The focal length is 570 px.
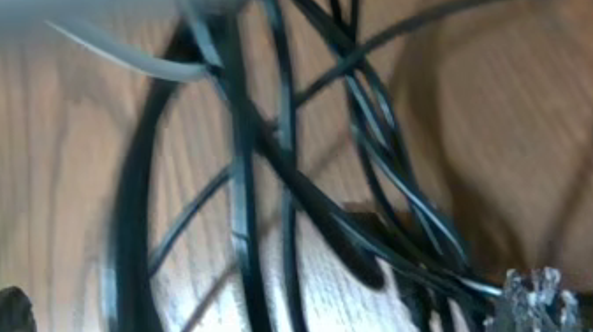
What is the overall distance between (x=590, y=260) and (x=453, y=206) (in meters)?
0.046

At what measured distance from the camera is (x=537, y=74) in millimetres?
213

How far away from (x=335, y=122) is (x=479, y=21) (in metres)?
0.069

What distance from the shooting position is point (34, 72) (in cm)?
33.5

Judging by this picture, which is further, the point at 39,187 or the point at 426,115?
the point at 39,187

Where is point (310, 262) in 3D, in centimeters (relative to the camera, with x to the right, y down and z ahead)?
(0.5, 3.9, 23.3)

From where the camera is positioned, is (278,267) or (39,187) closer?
(278,267)

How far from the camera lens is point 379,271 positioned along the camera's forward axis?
21.6 cm

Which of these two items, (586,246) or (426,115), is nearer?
(586,246)

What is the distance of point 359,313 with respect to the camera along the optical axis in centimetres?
22.0

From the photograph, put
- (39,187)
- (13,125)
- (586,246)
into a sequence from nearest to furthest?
1. (586,246)
2. (39,187)
3. (13,125)

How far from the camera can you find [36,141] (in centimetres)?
31.9

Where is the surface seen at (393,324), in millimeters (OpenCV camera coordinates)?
(34, 57, 214)

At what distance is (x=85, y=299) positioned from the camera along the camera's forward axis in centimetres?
27.6

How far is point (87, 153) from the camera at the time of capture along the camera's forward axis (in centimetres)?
30.0

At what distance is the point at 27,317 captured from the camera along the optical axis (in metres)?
0.091

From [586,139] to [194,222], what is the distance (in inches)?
6.33

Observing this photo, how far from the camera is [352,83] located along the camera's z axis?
23.2 cm

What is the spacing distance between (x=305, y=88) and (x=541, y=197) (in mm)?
104

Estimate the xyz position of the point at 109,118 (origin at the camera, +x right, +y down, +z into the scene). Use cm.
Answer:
(-10.0, -2.6, 29.9)

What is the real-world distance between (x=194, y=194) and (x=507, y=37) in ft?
0.486

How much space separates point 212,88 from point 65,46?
0.383ft

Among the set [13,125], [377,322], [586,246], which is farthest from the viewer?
[13,125]
